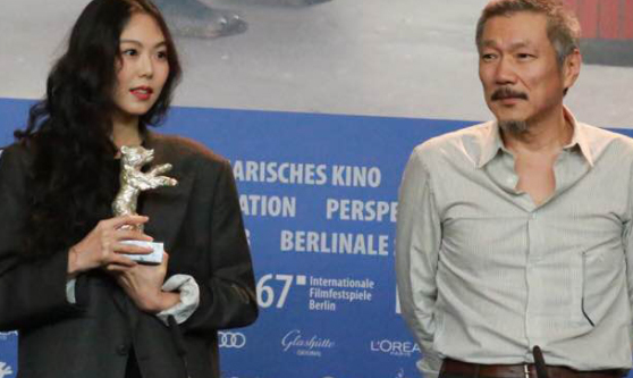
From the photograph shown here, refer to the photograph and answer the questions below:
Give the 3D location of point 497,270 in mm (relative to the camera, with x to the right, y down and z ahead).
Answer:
(440, 199, 6520)

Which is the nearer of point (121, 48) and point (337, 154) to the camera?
point (121, 48)

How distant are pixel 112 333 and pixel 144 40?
0.75 meters

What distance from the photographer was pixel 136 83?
6460 millimetres

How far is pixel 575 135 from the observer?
676 cm

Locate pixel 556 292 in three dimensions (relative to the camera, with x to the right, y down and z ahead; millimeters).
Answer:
(577, 248, 6446)

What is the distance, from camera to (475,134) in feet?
22.7

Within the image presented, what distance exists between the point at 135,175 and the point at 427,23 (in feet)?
15.0

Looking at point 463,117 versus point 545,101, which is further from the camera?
point 463,117

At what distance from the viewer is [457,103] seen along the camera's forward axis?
10537 mm

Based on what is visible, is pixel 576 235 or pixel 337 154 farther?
pixel 337 154

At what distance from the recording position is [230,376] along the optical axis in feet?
34.1

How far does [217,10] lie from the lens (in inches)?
418

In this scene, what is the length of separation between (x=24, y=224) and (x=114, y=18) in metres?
0.57

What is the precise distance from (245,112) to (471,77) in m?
0.90

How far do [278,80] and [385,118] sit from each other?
1.48 ft

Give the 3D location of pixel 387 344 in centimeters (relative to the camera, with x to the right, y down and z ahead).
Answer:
(28, 60, 1043)

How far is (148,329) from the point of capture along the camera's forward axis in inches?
246

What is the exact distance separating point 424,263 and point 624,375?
1.95 ft

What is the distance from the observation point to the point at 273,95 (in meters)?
10.5

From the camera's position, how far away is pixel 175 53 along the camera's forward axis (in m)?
6.73
